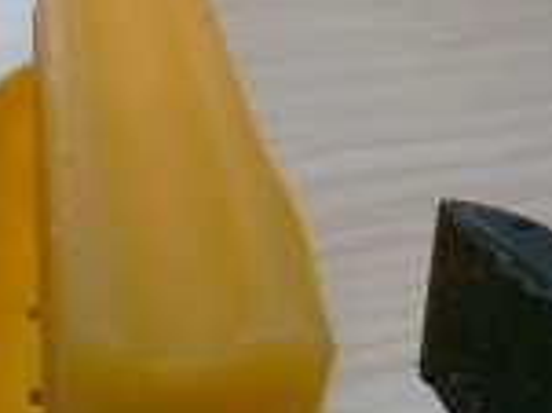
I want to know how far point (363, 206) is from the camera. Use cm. around 24.1cm
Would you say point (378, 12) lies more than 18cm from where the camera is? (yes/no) yes
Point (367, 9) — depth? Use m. around 0.308m
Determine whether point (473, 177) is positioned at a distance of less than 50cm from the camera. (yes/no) yes
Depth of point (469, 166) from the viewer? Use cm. around 26.3cm
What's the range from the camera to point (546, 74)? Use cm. around 30.3cm
